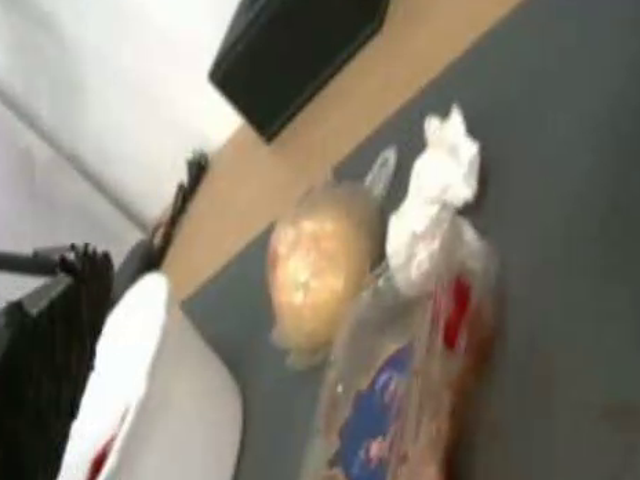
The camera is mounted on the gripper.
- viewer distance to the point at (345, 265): 43.5 cm
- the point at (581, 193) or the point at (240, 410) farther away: The point at (240, 410)
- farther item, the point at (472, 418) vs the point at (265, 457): The point at (265, 457)
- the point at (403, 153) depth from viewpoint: 50.9 cm
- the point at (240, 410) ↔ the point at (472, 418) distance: 23.5 cm
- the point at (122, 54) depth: 99.3 cm
